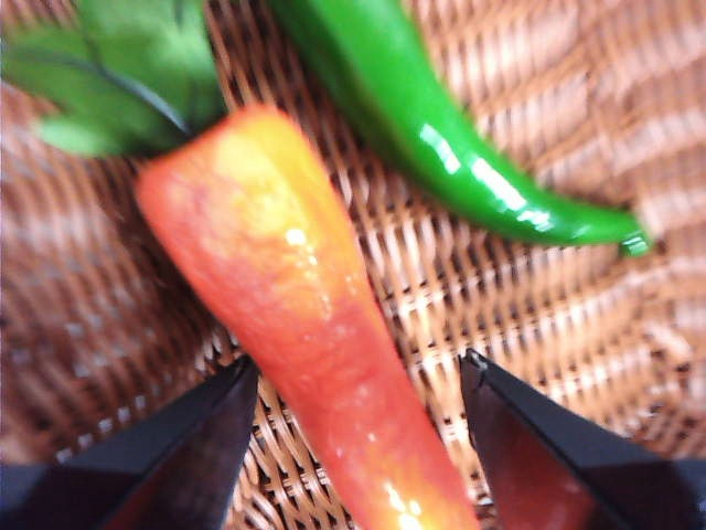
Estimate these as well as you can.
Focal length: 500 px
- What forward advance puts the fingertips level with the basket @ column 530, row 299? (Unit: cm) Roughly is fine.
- Approx. 3 cm.
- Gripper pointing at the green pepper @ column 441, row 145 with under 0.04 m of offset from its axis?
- nope
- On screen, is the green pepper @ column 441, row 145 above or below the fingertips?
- In the photo, the green pepper @ column 441, row 145 is above the fingertips.
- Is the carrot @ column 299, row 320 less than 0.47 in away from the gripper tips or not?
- nope
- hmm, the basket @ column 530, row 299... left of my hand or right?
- That's right.
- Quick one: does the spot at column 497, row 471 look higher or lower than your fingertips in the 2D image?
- The spot at column 497, row 471 is lower in the 2D image.
